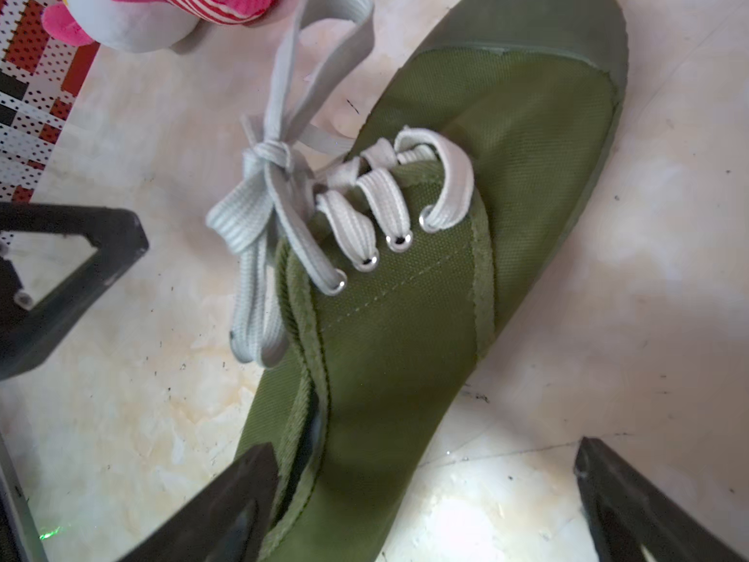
- Where is the shoe @ x=368, y=323 vertically relative to where my hand is pointing, in the wrist camera image?
- 0.032 m up
- The plush toy @ x=130, y=25: how do the jaws need to move on all three axes to get there?
- 0.214 m left, then 0.140 m up, then 0.224 m forward
- Compute the lateral displacement of the shoe @ x=368, y=323 from the center of the fingertips.
- 0.018 m left
- Determine the axial distance between the fingertips and the shoe @ x=368, y=323.
- 0.025 m
